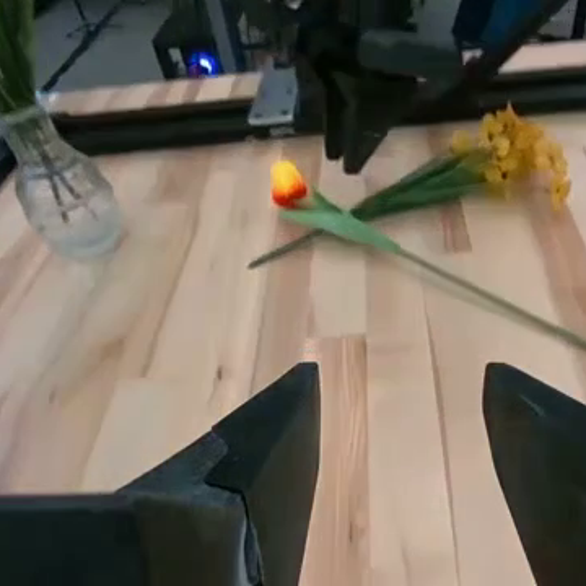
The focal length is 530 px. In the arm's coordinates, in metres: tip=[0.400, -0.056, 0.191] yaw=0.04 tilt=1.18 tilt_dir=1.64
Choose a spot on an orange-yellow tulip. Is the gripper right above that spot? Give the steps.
Orange-yellow tulip: at (292, 184)
Where the gripper would land: below the image
Gap right in the image: about -0.076 m
Gap up in the image: about 0.350 m
Image right, in the arm's axes = (cos(yaw), sin(yaw)) = (cos(0.04), sin(0.04)) = (0.999, 0.040)
Image up, in the arm's axes = (-sin(yaw), cos(yaw)) = (-0.040, 0.999)
Move = gap right * image right + gap up * image up = -0.076 * (0.999, 0.040) + 0.350 * (-0.040, 0.999) = (-0.090, 0.347) m
Goal = tip + move = (0.400, -0.056) + (-0.090, 0.347) = (0.310, 0.291) m
Length of the move = sqrt((-0.090)^2 + 0.347^2) = 0.358 m
Lined up (within 0.02 m)? 0.358 >= 0.02, so no
